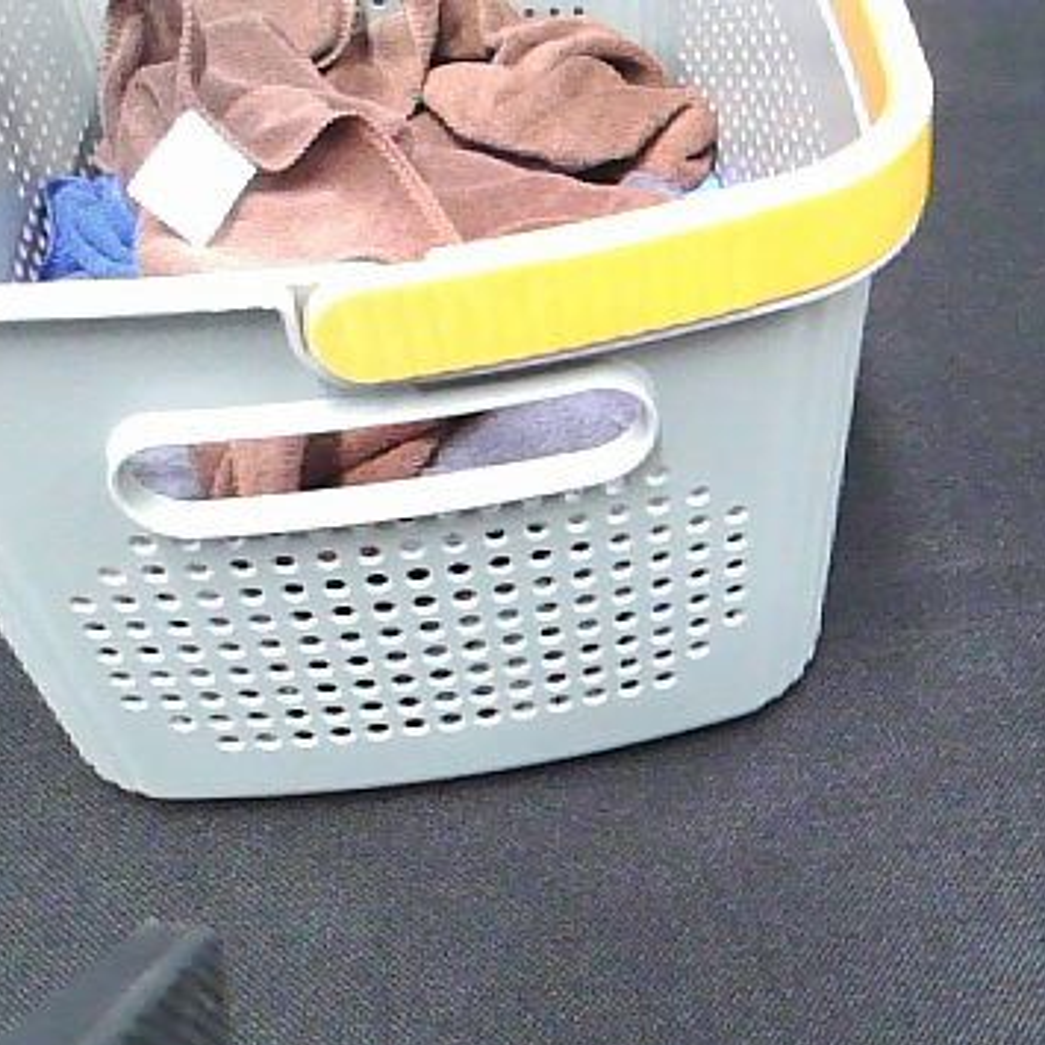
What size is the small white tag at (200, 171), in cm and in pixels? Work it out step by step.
Real size ≈ 3.2 cm
Opposite edges: (162, 220), (226, 139)
Size in the image = sqrt((226 - 162)^2 + (220 - 139)^2) = 103 px
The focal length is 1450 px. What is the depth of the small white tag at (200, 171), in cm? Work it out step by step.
Distance = focal length * real size / size in the image = 1450 * 3.2 / 103 = 45.0 cm
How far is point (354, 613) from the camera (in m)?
0.369
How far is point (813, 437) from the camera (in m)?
0.362
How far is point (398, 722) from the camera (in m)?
0.407
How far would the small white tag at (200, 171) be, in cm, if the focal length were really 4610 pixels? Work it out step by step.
Distance = focal length * real size / size in the image = 4610 * 3.2 / 103 = 143.2 cm
